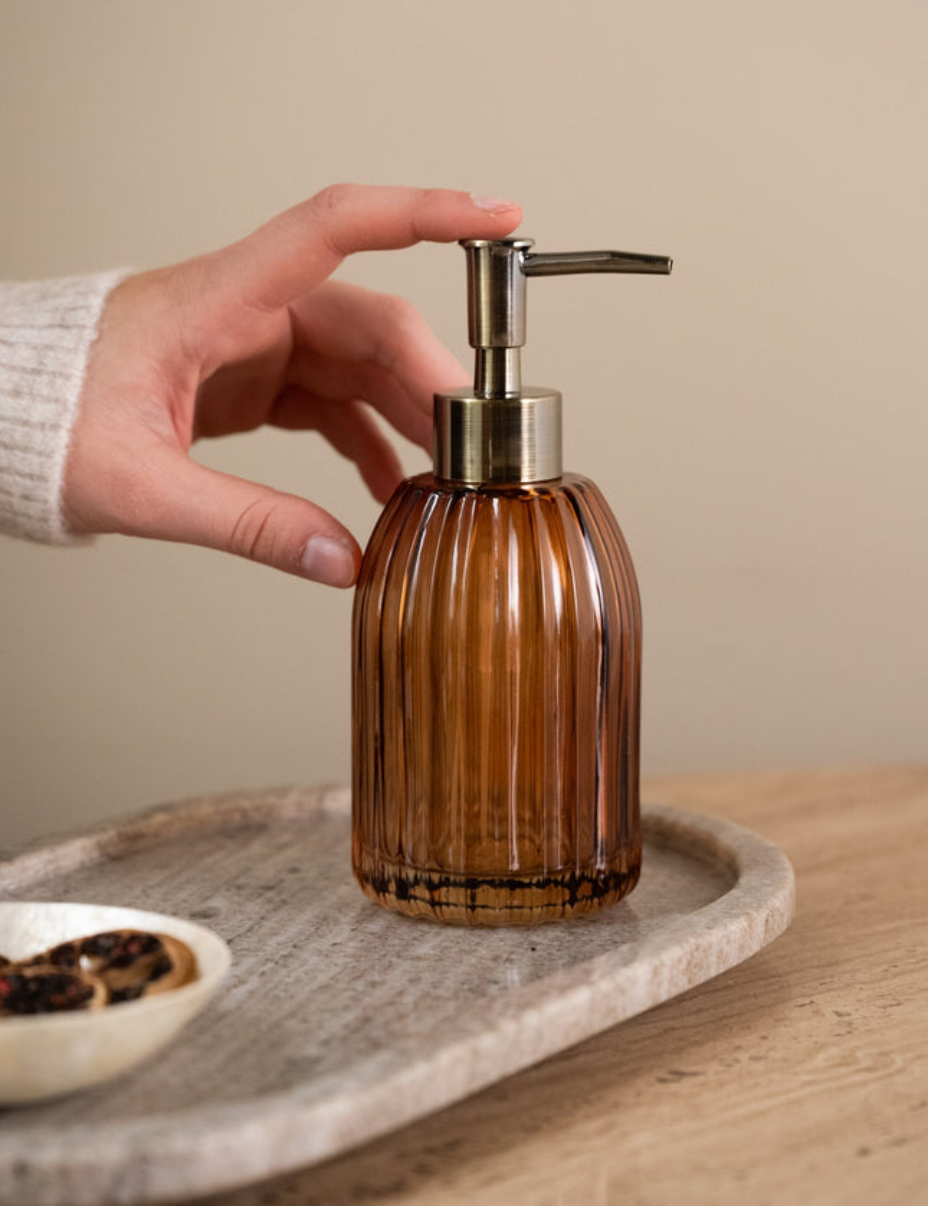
Would the brown glass soap dispenser at x=497, y=648 make it through a 16 cm-wide passage? True or false? -> True
What's the physical length of the brown glass soap dispenser at x=497, y=648? Tell me briefly. -> around 18.6 cm
How far does the camera sit from the pump nozzle at x=498, y=392? Tell me briefly. -> That's 61.9 cm.
